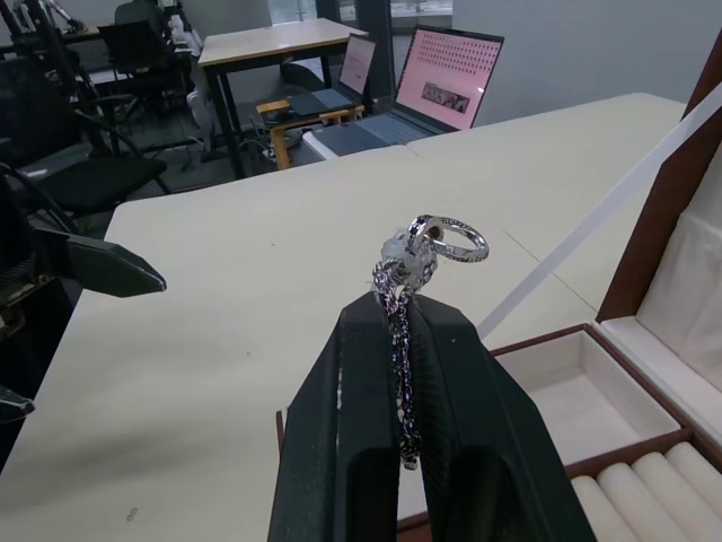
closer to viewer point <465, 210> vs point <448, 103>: point <465, 210>
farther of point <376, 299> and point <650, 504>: point <650, 504>
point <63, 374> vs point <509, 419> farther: point <63, 374>
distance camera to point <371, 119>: 1092 millimeters
